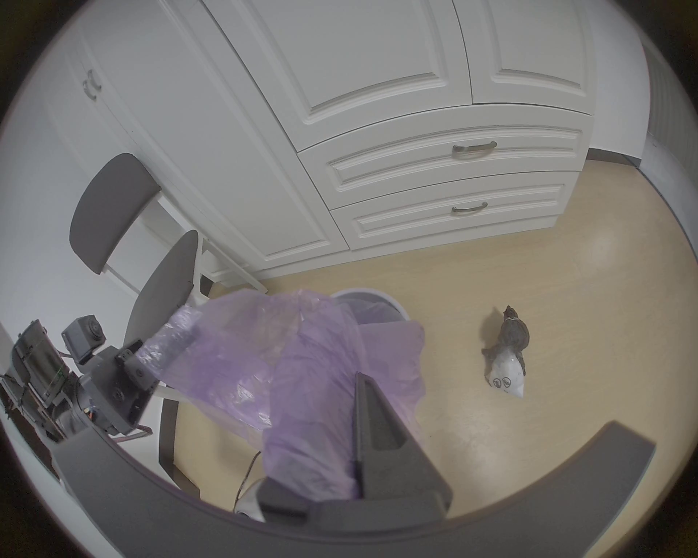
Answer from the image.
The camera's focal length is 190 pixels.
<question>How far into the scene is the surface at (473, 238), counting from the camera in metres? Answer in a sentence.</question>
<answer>Its depth is about 0.587 m.</answer>
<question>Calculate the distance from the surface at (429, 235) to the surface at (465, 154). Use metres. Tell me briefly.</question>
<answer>About 0.286 m.</answer>
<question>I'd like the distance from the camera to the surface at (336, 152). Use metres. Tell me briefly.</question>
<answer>0.375 m, roughly.</answer>
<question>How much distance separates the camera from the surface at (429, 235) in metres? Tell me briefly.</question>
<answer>Roughly 0.594 m from the viewpoint.</answer>
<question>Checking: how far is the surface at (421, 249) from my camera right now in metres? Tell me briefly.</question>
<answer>About 0.654 m from the camera.</answer>
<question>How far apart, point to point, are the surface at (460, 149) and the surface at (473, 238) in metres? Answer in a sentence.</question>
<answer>It's about 0.350 m.</answer>
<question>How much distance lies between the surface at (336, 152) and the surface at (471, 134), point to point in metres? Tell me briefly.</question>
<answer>0.307 m or so.</answer>
